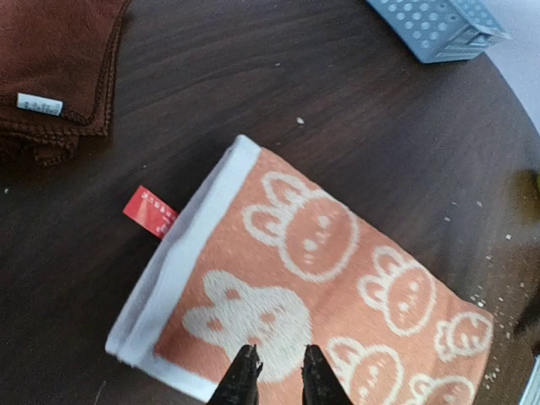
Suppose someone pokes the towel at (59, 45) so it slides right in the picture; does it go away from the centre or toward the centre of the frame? Toward the centre.
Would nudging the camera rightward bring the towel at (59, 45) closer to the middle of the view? No.
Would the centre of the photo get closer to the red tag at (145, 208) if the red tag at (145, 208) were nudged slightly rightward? Yes.
